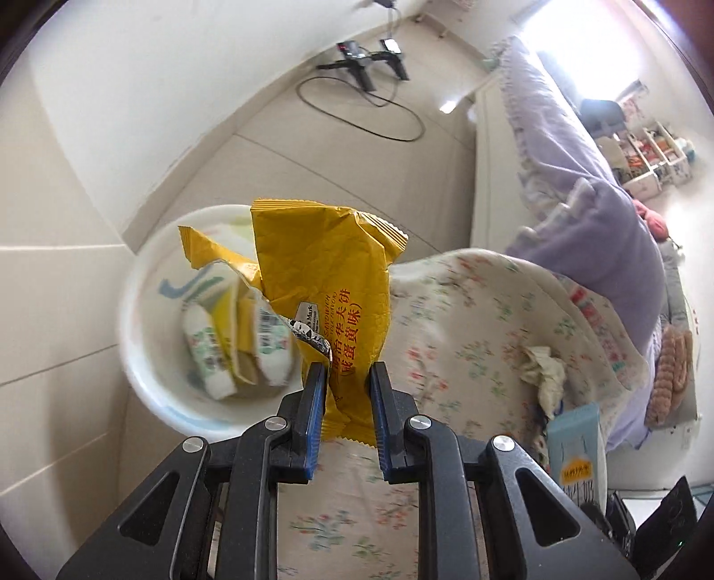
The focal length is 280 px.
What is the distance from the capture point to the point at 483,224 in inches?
27.34

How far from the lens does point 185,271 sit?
0.251 m

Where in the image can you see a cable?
(361, 124)

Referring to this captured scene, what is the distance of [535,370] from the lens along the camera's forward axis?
277mm

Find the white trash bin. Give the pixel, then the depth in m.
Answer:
[147,370], 0.170 m

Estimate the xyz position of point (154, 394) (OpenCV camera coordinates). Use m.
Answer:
(-0.147, 0.071, 0.160)

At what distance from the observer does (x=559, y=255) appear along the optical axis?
25.1cm

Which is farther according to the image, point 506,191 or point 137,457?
point 506,191

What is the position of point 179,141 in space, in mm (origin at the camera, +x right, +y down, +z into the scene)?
(-317, -297, 374)

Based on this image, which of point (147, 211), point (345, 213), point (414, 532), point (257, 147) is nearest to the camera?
point (345, 213)

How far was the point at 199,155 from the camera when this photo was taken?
472 mm

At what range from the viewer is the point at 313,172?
628 millimetres

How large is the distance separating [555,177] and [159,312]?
23.51 inches

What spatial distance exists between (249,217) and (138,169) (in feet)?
0.990

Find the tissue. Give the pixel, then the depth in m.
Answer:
(545, 370), 0.263 m

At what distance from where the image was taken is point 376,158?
72.5 cm

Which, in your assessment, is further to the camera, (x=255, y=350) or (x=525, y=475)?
(x=255, y=350)

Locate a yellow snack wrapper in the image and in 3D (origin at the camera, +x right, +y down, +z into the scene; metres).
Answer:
[326, 286], at (-0.009, -0.006, 0.112)

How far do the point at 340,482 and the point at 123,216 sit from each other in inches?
19.63

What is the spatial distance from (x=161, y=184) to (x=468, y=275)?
534mm

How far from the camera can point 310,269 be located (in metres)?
0.114
